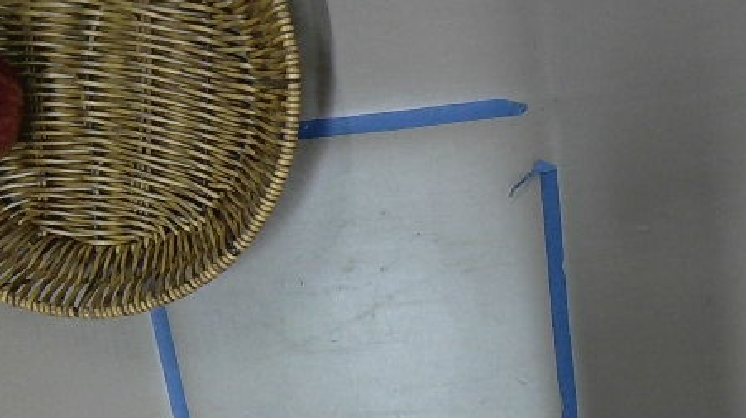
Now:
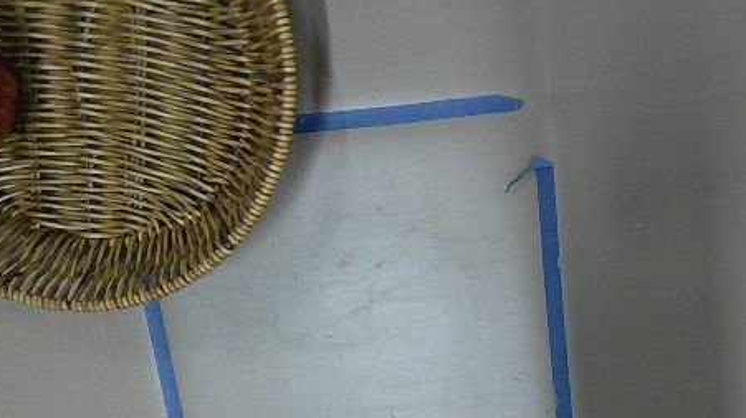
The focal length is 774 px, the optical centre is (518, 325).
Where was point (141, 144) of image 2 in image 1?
[146, 151]
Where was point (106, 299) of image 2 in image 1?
[113, 306]
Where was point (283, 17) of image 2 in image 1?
[287, 24]
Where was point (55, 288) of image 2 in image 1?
[62, 295]
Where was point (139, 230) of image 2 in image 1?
[145, 237]
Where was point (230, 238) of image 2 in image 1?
[236, 244]
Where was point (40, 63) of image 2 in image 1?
[46, 72]
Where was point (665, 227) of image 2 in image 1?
[669, 229]
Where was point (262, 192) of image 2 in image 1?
[267, 198]
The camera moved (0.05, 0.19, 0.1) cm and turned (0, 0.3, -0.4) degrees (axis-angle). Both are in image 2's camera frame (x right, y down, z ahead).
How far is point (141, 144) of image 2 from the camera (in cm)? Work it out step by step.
In image 1: (146, 151)
Lens distortion: small
Corrected for the turn = (146, 151) rotated by (0, -0.3, 0.4) degrees = (142, 148)
Parallax in y = 148 - 144 = 4 px, too small to triangulate
Depth ~ 42.6 cm
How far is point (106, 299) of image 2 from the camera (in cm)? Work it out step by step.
In image 1: (113, 306)
Lens distortion: small
Corrected for the turn = (113, 306) rotated by (0, -0.3, 0.4) degrees = (108, 303)
Parallax in y = 303 - 299 = 4 px, too small to triangulate
Depth ~ 41.7 cm
